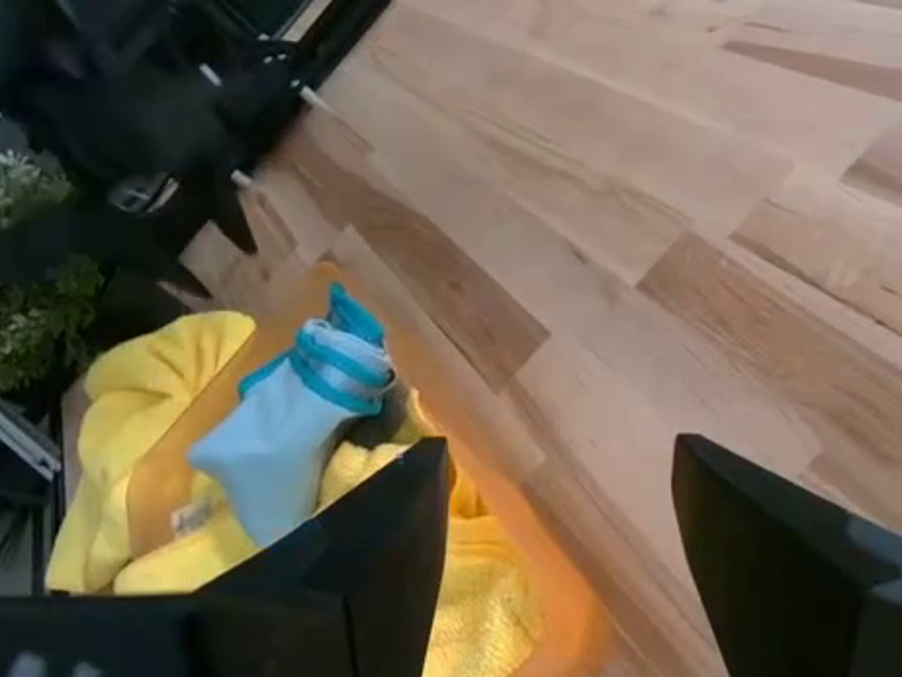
Q: For the next grasp on the teal towel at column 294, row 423, shift left or shift right?
A: Left
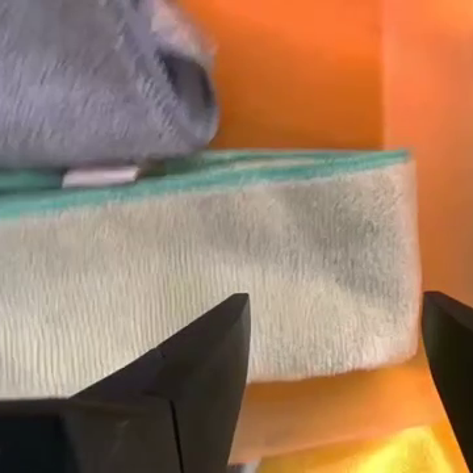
Q: For the next grasp on the grey-blue towel at column 32, row 79, shift left or shift right?
A: Left
